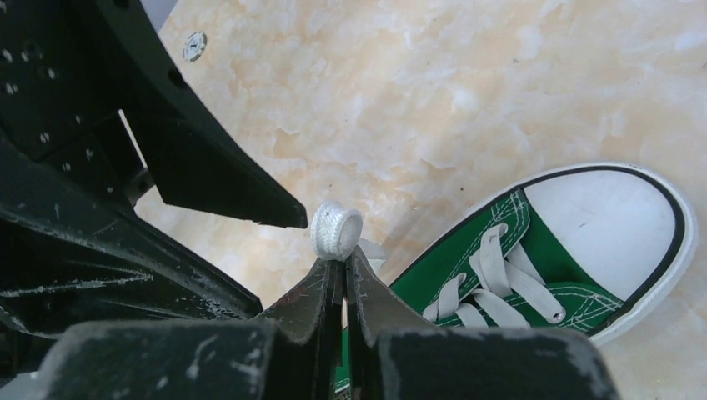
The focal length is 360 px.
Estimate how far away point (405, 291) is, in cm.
21.4
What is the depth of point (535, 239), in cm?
18.2
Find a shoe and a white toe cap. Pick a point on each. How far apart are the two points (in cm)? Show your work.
Shoe: at (565, 256), depth ≈ 17.2 cm
White toe cap: at (604, 212), depth ≈ 17.0 cm
Difference across the image ≈ 2.8 cm
Depth difference = 17.2 - 17.0 = 0.2 cm
Straight-line distance = sqrt(difference across the image^2 + depth difference^2) = sqrt(2.8^2 + 0.2^2) = 2.8 cm
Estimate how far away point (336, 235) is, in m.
0.12
